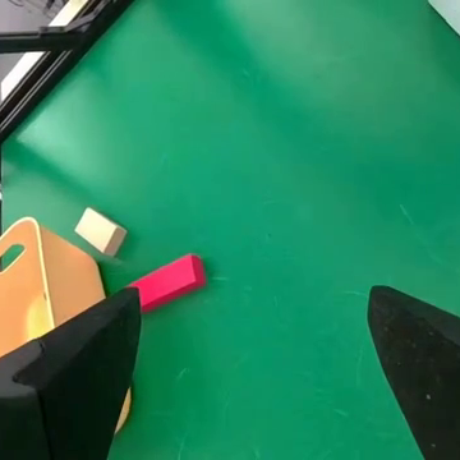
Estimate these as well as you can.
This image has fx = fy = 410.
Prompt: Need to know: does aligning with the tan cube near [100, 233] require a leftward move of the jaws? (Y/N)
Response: Y.

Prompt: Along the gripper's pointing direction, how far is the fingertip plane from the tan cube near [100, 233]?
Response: 28.1 cm.

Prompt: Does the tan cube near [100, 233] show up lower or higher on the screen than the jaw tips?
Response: Higher.

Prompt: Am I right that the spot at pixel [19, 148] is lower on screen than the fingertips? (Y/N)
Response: N.

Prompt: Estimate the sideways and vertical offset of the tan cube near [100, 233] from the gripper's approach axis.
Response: 12.1 cm left / 8.6 cm down.

